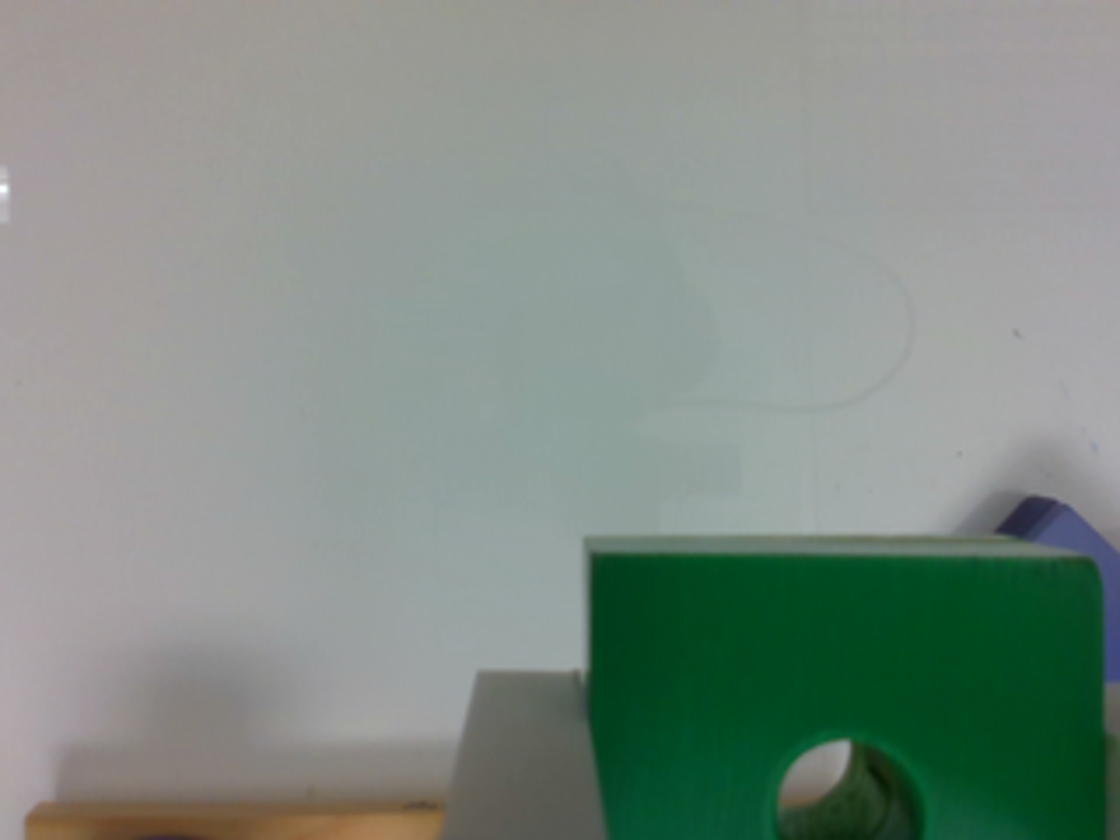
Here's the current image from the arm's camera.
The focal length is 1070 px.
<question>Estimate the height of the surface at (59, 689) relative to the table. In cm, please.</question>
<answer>0.0 centimetres</answer>
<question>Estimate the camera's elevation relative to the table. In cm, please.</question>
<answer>37.9 centimetres</answer>
